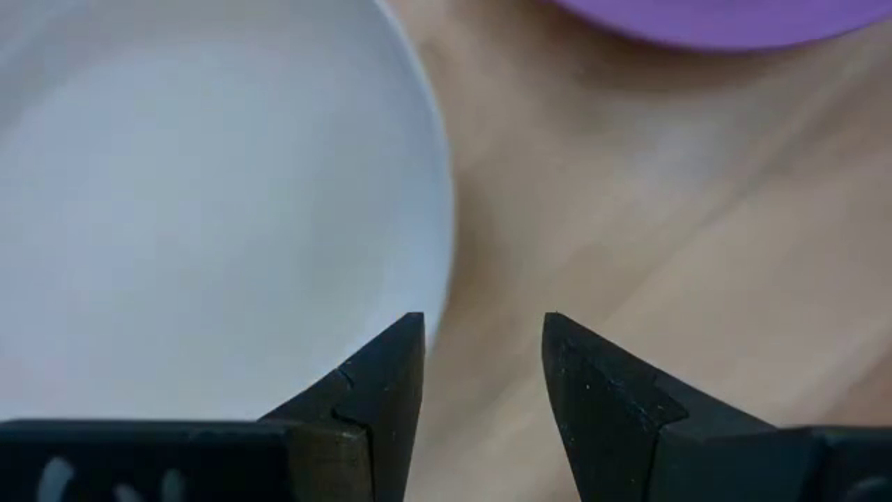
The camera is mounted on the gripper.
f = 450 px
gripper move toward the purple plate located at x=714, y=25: 6.7 cm to the right; 7.4 cm up; 5.0 cm forward
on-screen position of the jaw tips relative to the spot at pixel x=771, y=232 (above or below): below
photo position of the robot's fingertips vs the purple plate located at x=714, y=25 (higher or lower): lower
